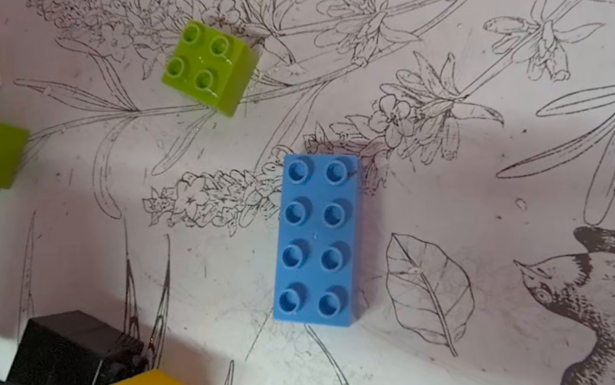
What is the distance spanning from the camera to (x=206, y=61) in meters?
0.223

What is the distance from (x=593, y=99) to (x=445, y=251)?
8.4cm

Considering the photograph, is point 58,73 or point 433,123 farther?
point 58,73

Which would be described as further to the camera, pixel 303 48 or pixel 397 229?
pixel 303 48

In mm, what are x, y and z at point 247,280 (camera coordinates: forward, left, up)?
(226, 27, -36)

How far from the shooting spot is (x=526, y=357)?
19.2 cm

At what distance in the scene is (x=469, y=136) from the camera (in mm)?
207

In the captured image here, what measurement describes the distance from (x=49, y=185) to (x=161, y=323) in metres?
0.093

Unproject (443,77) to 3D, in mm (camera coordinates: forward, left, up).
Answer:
(213, -61, 48)

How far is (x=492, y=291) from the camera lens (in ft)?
0.649

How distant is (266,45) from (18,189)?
0.151 m

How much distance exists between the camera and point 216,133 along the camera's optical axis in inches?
9.40

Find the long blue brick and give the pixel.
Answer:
[318, 238]

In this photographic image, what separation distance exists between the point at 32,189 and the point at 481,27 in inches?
9.33

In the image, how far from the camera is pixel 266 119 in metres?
0.233

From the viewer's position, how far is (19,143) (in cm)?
26.2

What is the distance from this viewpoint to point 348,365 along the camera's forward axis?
210mm

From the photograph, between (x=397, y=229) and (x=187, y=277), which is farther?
(x=187, y=277)
